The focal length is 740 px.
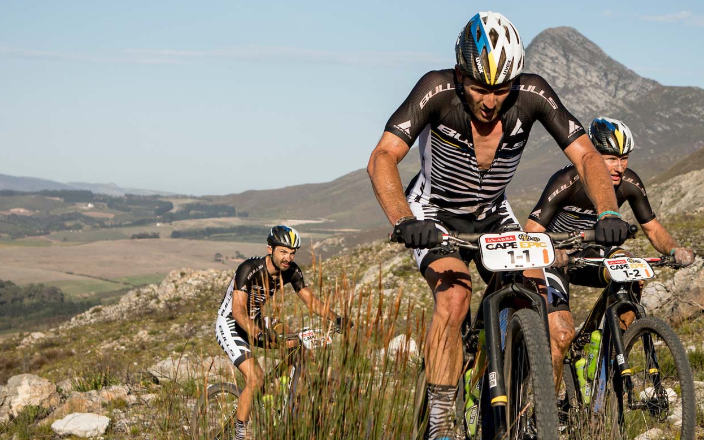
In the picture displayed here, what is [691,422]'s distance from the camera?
15.5 ft

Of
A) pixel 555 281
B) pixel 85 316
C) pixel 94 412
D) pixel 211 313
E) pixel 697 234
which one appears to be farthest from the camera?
pixel 85 316

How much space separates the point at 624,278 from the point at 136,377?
32.6 feet

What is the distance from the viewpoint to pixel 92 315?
35.1m

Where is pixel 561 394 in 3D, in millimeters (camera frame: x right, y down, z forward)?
(1498, 1250, 5183)

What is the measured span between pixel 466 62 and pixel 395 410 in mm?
1973

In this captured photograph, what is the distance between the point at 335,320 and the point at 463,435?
4.65ft

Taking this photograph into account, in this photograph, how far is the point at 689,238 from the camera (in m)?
18.7

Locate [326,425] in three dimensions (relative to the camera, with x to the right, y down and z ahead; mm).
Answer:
(-103, 843, 2998)

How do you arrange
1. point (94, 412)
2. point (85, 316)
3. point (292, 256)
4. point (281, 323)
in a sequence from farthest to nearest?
point (85, 316) → point (94, 412) → point (292, 256) → point (281, 323)

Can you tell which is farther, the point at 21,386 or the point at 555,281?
the point at 21,386

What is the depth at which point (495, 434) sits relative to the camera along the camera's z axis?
370cm

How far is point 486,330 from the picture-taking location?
3.82m

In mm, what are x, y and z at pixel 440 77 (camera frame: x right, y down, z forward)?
(522, -832, 4373)

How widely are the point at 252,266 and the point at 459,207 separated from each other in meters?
3.06

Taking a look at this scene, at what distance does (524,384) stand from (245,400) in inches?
111

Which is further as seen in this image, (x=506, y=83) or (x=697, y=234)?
(x=697, y=234)

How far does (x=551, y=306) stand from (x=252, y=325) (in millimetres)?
2485

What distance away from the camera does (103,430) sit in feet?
32.0

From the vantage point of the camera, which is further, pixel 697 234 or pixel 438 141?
pixel 697 234

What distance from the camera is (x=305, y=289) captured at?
4978mm

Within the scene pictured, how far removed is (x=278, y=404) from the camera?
309 cm

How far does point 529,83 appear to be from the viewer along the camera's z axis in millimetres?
4480
